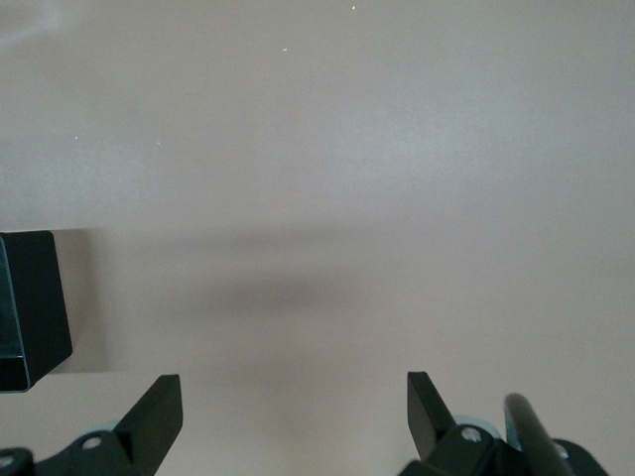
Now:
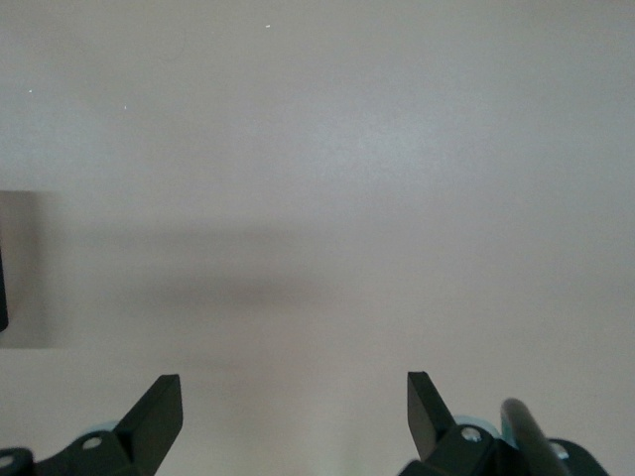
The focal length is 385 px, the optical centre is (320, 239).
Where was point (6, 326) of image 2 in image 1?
[71, 353]
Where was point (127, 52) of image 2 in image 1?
[156, 91]
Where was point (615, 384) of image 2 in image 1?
out of view
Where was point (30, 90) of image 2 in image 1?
[76, 137]
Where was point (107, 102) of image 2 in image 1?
[142, 140]
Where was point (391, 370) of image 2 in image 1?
[436, 381]
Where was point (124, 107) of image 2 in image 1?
[158, 143]
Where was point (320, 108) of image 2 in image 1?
[343, 123]
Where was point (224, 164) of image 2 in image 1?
[254, 187]
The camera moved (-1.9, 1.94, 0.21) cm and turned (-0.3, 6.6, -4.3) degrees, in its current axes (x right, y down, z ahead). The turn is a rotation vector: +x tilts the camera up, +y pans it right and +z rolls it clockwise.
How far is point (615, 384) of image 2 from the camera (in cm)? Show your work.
In image 1: out of view, so can't triangulate
Depth by eye ≈ 64.2 cm
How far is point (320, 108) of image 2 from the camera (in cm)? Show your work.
In image 1: (343, 123)
Lens distortion: small
Corrected for the turn = (343, 123) rotated by (0.3, -6.6, 4.3) degrees = (307, 121)
Disparity in x = 307 - 320 = -13 px
Pixels from centre = 307 - 320 = -13 px
Depth = (focal length * move right - pixels from centre * move ahead) / disparity = (385 * (-1.9) - (-13) * 0.21) / (-13) = (-731.5 - (-2.73)) / (-13) = -728.77 / (-13) = 56.1 cm
